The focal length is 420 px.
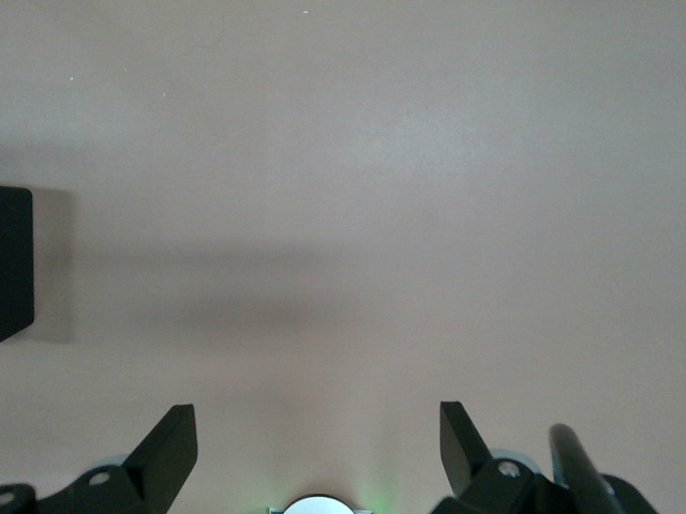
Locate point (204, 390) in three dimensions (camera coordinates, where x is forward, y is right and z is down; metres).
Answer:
(0.700, -0.240, 0.223)

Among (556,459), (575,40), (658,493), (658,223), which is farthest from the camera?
(658,493)

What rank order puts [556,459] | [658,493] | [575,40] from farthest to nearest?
1. [658,493]
2. [575,40]
3. [556,459]

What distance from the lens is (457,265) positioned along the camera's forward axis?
2.160 ft

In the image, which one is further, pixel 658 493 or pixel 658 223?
pixel 658 493

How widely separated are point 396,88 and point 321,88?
11.1 cm

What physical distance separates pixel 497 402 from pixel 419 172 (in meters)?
0.406

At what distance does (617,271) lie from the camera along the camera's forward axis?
0.657m

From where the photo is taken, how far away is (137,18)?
0.600m

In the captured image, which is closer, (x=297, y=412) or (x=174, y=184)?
(x=174, y=184)

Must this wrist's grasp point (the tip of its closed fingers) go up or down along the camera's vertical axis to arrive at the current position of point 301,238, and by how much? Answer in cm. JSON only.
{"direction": "up", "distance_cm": 9.2}

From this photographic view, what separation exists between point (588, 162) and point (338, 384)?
1.741 feet

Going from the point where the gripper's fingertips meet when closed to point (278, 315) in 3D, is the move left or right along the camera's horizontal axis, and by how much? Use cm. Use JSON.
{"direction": "left", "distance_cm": 9.9}

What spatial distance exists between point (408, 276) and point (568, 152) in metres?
0.308

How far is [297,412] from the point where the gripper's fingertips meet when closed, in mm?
583

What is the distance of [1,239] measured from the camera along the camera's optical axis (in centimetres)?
57.7

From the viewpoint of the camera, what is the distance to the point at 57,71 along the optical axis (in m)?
0.613

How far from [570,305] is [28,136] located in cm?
89.2

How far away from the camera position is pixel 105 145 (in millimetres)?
631

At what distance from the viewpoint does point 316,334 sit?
680 millimetres

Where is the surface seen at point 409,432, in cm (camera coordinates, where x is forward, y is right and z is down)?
(70.9, 11.0, 29.8)

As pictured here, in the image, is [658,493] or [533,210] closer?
[533,210]

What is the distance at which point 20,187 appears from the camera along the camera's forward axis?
2.047 feet

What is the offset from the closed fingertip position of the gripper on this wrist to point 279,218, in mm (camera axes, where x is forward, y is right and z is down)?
(485, -93, -122)

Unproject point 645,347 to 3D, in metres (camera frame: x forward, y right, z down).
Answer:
(0.678, 0.496, 0.147)

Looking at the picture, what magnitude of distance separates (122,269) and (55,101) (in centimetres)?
27.1

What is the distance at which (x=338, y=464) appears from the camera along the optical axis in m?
0.721
